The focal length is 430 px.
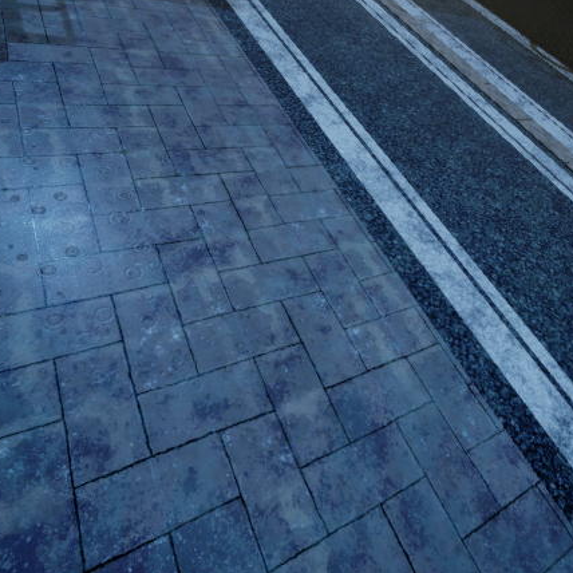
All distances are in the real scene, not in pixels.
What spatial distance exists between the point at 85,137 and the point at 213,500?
3.55 meters

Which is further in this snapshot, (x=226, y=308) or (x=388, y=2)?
(x=388, y=2)

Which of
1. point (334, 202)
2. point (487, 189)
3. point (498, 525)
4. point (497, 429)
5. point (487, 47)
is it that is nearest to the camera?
point (498, 525)

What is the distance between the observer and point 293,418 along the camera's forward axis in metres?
3.16

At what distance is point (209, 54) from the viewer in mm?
5972

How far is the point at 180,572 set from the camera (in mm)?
2531

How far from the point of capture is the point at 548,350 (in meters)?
4.14

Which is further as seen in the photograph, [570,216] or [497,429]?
[570,216]

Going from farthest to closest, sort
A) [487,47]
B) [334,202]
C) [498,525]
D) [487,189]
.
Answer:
1. [487,47]
2. [487,189]
3. [334,202]
4. [498,525]

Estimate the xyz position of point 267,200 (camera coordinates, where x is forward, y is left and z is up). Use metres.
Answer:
(4.44, 0.19, 0.92)

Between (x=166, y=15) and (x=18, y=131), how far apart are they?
3.54 meters

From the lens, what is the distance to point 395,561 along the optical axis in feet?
9.13

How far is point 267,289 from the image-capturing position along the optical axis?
376cm

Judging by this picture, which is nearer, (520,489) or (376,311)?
(520,489)

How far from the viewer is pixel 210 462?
9.43 feet

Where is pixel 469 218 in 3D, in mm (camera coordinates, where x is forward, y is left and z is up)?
(5143, -2306, 859)

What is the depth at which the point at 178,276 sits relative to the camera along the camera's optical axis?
3.63 m

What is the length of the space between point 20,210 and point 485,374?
165 inches

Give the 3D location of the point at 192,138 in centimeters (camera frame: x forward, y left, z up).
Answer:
(474, 104, 167)

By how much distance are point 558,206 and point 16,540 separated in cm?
683

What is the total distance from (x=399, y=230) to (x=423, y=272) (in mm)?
588

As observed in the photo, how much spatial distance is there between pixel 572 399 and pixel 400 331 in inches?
67.6

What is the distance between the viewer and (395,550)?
2.82m
